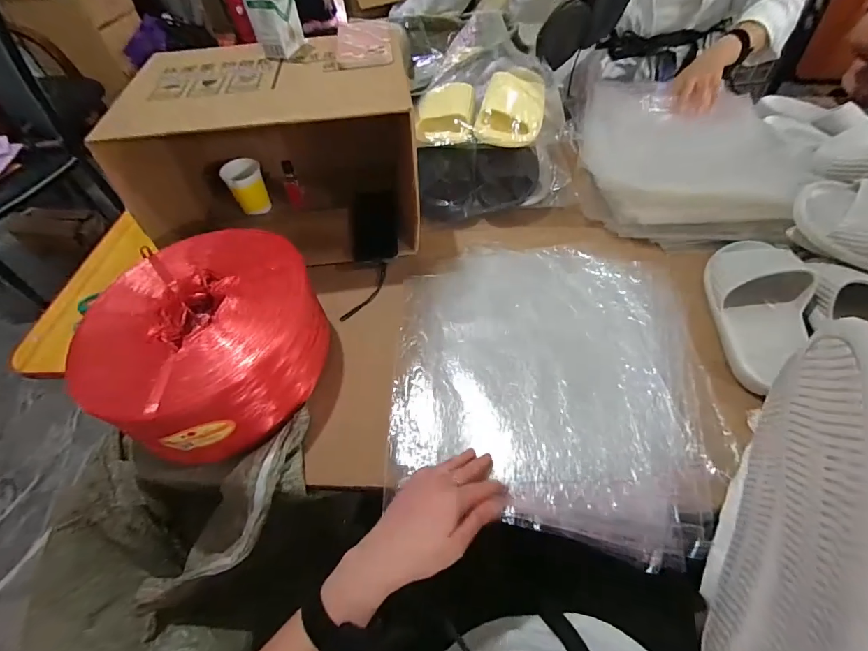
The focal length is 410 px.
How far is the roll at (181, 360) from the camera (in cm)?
53.1
